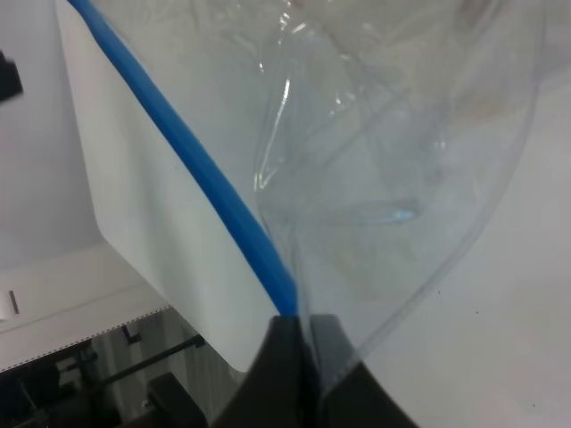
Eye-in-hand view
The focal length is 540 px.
<question>closer one? point (486,52) / point (71,301)</question>
<answer>Point (486,52)</answer>
<question>please estimate depth for point (404,359)</question>
<answer>12.6 in</answer>
<question>What's the straight distance from point (305,21) over to point (71,301)?</question>
<answer>44.0 in</answer>
<question>From this vantage point, how far off is point (305,21)?</question>
<answer>12.6 in</answer>
<question>If you stretched a string from point (404,56) straight to point (486,52), how long would it be?</question>
<answer>1.8 in</answer>
<question>Please report how much more distance separates the camera from point (180,238) than from point (404,56).</question>
<answer>10.9 in</answer>
<question>What is the depth value of point (144,260)?</question>
<answer>25.8 in</answer>
<question>I'm wondering how far point (180,238) is from point (404,359).</question>
<answer>11.5 in</answer>
